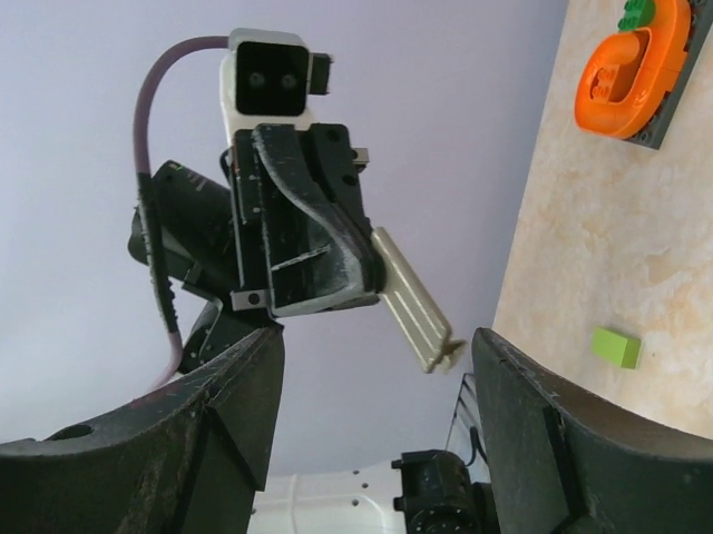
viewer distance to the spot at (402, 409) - 80.3 cm
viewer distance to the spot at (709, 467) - 4.0 cm
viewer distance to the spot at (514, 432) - 9.9 cm
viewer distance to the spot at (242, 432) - 10.7 cm
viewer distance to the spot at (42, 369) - 76.0 cm
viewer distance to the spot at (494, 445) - 11.7 cm
